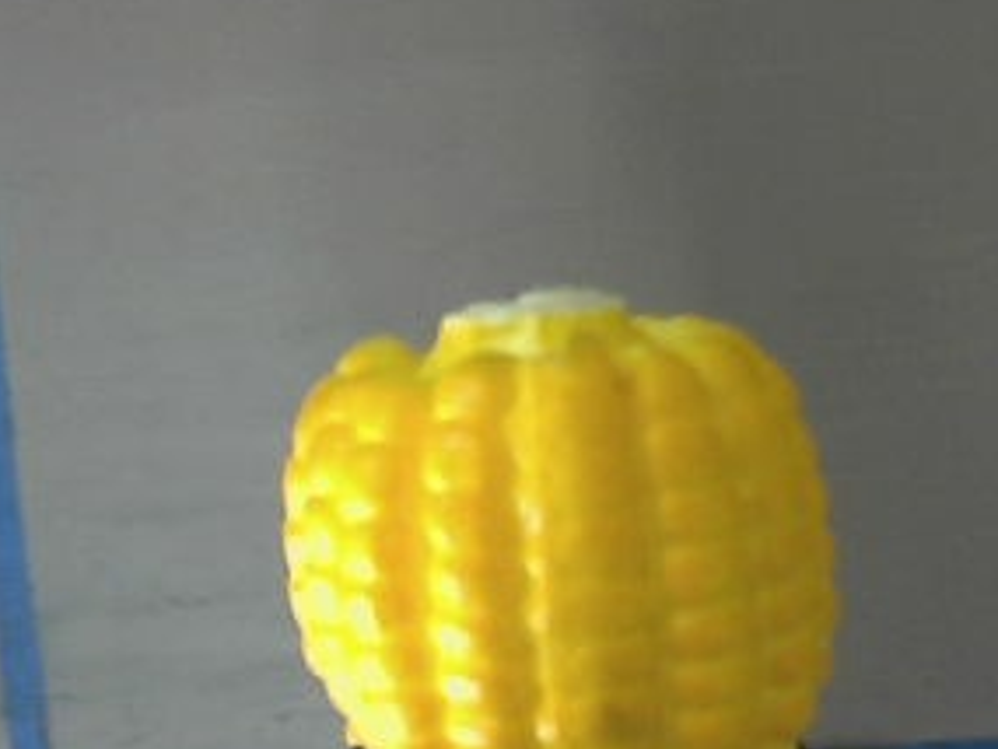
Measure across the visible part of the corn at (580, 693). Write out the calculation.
True span ≈ 4.5 cm
Endpoints: (330, 693), (817, 693)
Span in the image = 817 - 330 = 487 px
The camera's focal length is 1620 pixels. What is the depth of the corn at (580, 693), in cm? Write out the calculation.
Distance from the camera = focal length × true span / span in the image = 1620 × 4.5 / 487 = 15.0 cm
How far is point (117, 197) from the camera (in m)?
0.358
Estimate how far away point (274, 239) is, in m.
0.357
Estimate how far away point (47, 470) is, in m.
0.367
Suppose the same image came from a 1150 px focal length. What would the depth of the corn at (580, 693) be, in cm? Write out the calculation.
Distance from the camera = focal length × true span / span in the image = 1150 × 4.5 / 487 = 10.6 cm
